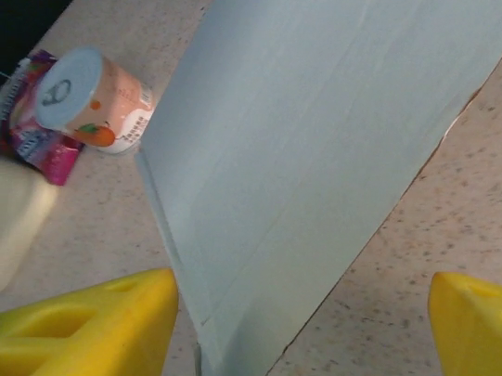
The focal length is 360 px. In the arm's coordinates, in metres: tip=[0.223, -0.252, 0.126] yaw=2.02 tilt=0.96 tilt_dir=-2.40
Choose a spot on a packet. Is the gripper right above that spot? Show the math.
Packet: at (50, 151)
Where the gripper would land: (386, 308)
Error right in the picture ≈ -0.299 m
Error up in the picture ≈ 0.139 m
Picture right, in the arm's axes = (cos(yaw), sin(yaw)) = (cos(2.02), sin(2.02)) = (-0.434, 0.901)
Picture up, in the arm's axes = (-sin(yaw), cos(yaw)) = (-0.901, -0.434)
Move = error right × picture right + error up × picture up = -0.299 × (-0.434, 0.901) + 0.139 × (-0.901, -0.434) = (0.005, -0.330) m
Target = tip + move = (0.223, -0.252) + (0.005, -0.330) = (0.228, -0.582) m
Distance to move = √(0.005² + (-0.330)²) = 0.330 m
Lined up (within 0.02 m)? 0.330 ≥ 0.02, so no
